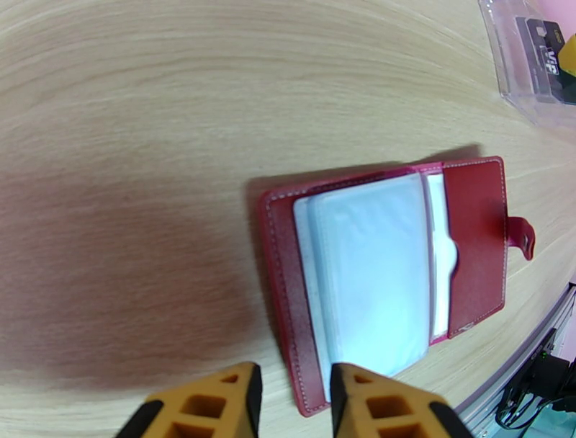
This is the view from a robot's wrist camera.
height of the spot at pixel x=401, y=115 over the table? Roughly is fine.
Its height is 0 cm.
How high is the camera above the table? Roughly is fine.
The camera is at 11 cm.
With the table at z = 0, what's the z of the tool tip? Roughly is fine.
The tips are 3 cm up.
